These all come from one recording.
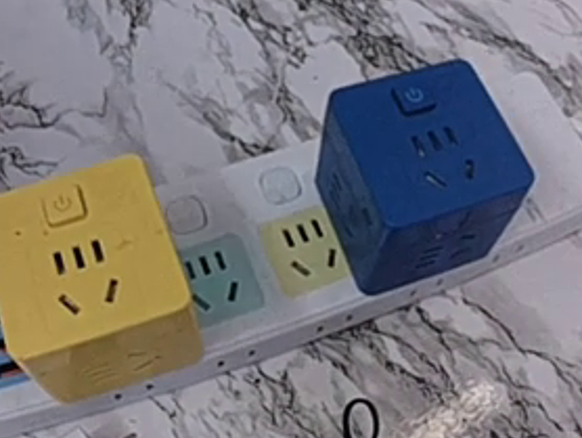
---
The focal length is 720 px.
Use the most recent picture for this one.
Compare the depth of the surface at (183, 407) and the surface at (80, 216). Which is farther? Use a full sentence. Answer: From the camera's viewpoint, the farther of the surface at (183, 407) and the surface at (80, 216) is the surface at (183, 407).
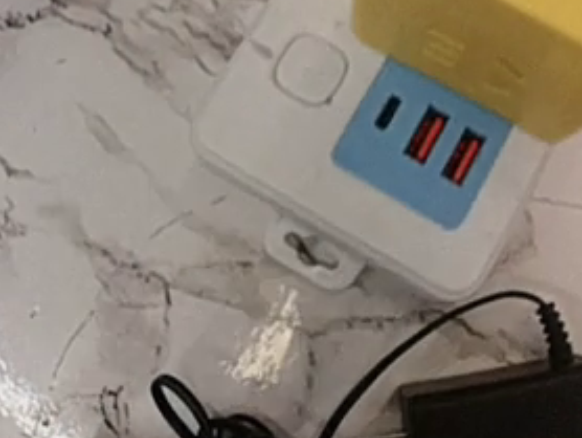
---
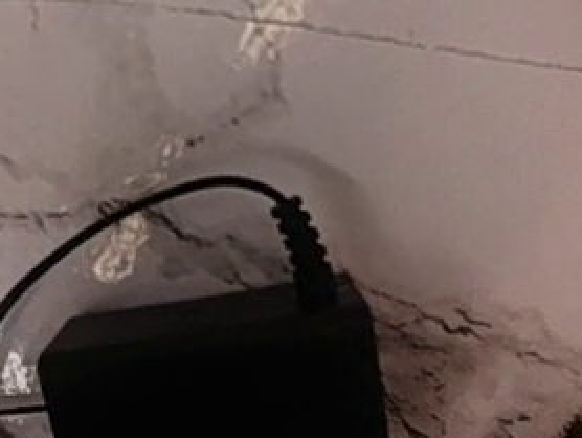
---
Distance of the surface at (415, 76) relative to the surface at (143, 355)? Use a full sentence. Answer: The straight-line distance between the surface at (143, 355) and the surface at (415, 76) is 6.4 cm.
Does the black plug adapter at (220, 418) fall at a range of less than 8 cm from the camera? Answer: No
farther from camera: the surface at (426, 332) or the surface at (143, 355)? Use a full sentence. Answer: Of the surface at (426, 332) and the surface at (143, 355), the one with the larger depth is the surface at (426, 332).
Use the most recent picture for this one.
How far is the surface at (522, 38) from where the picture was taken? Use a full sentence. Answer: The range from the camera to the surface at (522, 38) is 12.1 cm.
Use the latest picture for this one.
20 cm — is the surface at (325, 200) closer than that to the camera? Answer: Yes
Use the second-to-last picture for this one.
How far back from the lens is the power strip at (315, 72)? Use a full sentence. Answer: From the lens, the power strip at (315, 72) is about 16.7 cm away.
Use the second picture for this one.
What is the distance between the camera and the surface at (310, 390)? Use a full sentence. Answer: Relative to the camera, the surface at (310, 390) sits at a depth of 19.0 cm.
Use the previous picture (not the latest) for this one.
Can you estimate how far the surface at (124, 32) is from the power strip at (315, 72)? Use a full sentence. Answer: The distance separating the power strip at (315, 72) and the surface at (124, 32) is roughly 6.7 cm.
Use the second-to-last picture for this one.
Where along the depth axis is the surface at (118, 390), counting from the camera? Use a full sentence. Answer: Along the camera's viewing axis, the surface at (118, 390) is 19.2 cm out.
